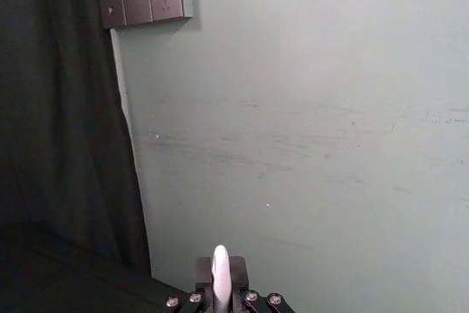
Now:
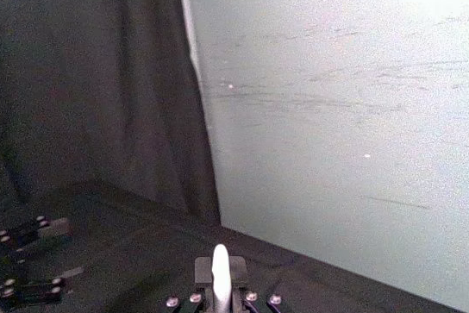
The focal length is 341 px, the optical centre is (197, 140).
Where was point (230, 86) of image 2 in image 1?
[157, 136]
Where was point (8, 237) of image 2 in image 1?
out of view
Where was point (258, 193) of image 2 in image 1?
[181, 231]
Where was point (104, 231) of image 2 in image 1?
[31, 280]
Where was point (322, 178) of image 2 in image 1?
[234, 221]
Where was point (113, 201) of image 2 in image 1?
[42, 246]
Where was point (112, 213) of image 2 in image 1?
[40, 260]
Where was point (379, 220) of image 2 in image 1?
[278, 258]
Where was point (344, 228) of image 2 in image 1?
[252, 264]
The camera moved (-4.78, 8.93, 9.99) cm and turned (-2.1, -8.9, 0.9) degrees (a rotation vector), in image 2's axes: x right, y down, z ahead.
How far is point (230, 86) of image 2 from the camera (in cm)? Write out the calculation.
In image 1: (157, 136)
Lens distortion: small
Corrected for the turn = (157, 136) rotated by (2.1, 8.9, -0.9) degrees = (210, 124)
Shift in y = 124 − 86 = 38 px
Pixels from centre = 124 − 140 = -16 px
Depth = (focal length × move down − pixels from centre × move ahead) ÷ shift = (341 × 8.93 − (-16) × 9.99) ÷ 38 = (3045.13 − (-159.84)) ÷ 38 = 3204.97 ÷ 38 = 84.3 cm
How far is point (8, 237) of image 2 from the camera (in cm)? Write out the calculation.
In image 1: out of view, so can't triangulate
Depth ≈ 37.6 cm
